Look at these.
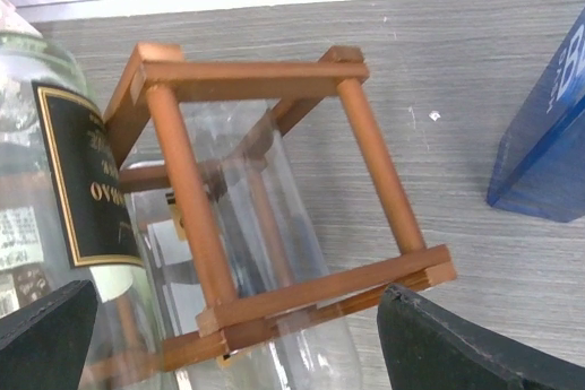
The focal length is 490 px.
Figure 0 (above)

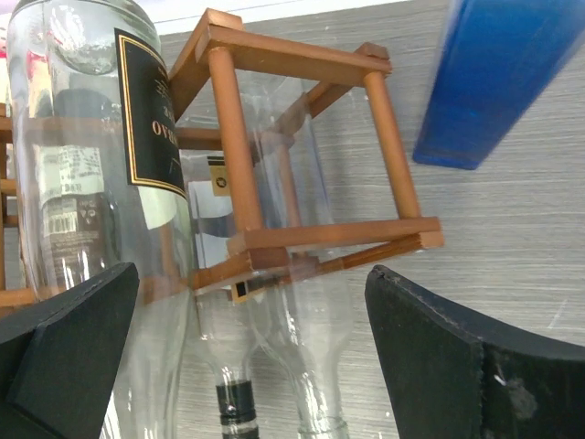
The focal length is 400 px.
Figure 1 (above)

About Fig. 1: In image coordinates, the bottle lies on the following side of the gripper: left.
